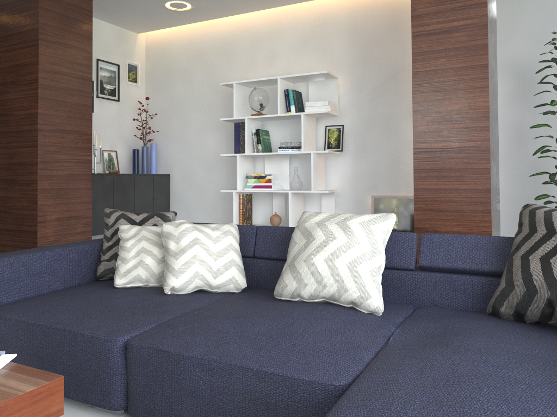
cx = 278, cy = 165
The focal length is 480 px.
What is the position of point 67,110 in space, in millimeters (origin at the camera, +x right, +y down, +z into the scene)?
(-1843, -482, 4189)

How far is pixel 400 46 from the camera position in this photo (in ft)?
14.1

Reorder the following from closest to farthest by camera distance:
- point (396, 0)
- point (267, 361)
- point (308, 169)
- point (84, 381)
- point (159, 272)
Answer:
point (267, 361) → point (84, 381) → point (159, 272) → point (396, 0) → point (308, 169)

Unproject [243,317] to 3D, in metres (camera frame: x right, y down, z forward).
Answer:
(-0.13, 0.58, 1.84)

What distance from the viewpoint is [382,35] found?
439 cm

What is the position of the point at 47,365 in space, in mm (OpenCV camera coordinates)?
(-890, 768, 1847)

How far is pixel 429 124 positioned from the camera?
10.0 ft

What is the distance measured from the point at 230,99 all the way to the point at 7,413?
4210 millimetres

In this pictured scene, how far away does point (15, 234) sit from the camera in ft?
13.3

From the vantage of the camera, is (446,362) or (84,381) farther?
(84,381)

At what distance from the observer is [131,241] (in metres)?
2.46

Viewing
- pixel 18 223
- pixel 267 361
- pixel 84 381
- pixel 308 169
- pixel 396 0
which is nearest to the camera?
pixel 267 361

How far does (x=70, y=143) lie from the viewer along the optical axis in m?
4.22

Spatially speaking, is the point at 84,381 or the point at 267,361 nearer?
the point at 267,361

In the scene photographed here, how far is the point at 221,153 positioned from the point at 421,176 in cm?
261

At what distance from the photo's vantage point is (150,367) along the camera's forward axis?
1.63 meters

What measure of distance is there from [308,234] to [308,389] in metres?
0.89

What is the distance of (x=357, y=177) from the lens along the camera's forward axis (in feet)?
14.7

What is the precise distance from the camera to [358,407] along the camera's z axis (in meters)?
1.14

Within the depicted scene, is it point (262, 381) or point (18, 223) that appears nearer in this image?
point (262, 381)

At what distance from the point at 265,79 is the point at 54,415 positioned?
3.68m

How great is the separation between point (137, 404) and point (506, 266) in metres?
1.45

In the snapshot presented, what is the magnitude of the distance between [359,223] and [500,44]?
2.53 m
